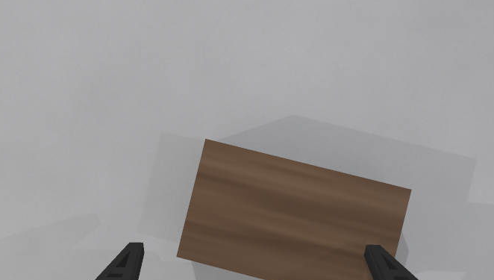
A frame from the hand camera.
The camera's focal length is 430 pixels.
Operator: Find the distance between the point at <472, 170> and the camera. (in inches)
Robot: 6.3in
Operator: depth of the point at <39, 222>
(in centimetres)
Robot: 15.7cm
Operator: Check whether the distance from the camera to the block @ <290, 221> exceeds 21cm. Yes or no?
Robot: no
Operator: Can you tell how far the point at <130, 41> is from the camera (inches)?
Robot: 6.3in
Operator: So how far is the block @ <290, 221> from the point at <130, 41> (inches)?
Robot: 3.5in
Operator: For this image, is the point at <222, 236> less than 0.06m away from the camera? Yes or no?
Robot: no
